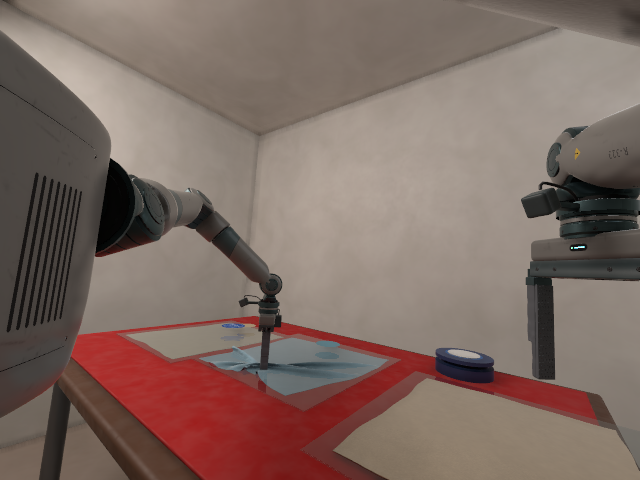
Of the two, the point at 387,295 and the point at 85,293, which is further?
the point at 387,295

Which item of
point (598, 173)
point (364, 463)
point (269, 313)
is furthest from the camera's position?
point (269, 313)

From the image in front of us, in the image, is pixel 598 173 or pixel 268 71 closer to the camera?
pixel 598 173

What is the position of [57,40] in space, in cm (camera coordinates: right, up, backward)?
(-158.8, 120.7, -172.3)

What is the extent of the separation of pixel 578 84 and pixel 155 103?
2653 millimetres

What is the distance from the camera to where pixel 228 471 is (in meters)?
0.453

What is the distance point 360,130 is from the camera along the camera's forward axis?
2.188 metres

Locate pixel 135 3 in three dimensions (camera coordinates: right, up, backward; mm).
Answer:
(-981, 1258, -1514)

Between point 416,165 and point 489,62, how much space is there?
69.4 cm

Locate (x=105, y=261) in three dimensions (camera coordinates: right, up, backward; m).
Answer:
(-1.429, -0.143, -1.897)

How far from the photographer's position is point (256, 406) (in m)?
0.669

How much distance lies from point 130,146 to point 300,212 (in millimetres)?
1328

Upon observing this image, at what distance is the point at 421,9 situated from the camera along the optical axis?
1442mm

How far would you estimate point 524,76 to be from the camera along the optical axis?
1.564 m

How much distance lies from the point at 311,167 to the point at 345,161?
0.348 m

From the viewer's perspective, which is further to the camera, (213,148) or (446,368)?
(213,148)

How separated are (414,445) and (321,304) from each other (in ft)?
5.490

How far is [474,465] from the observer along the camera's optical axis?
499 millimetres

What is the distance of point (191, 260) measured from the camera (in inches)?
93.05

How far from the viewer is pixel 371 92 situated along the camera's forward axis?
6.980 feet

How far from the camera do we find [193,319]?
2370 mm

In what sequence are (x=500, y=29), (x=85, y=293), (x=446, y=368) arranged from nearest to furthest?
(x=85, y=293) → (x=446, y=368) → (x=500, y=29)

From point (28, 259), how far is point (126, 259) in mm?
2095
